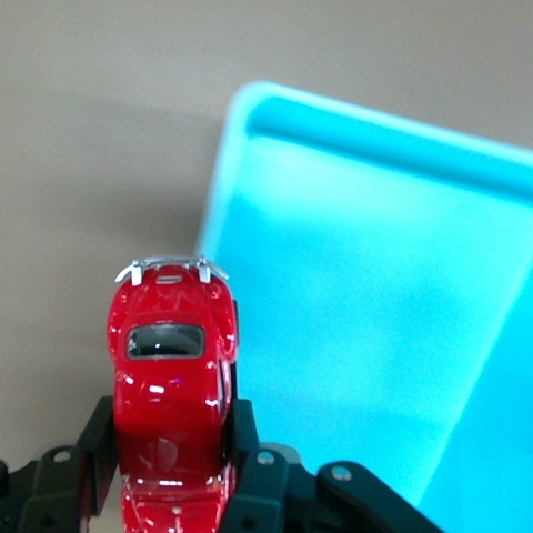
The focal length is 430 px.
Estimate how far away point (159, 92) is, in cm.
29.0
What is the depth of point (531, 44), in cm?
27.5
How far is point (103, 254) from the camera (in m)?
0.32
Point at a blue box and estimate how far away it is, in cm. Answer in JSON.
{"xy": [384, 243], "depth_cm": 31.0}
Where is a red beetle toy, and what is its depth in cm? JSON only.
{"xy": [172, 322], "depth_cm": 13.3}
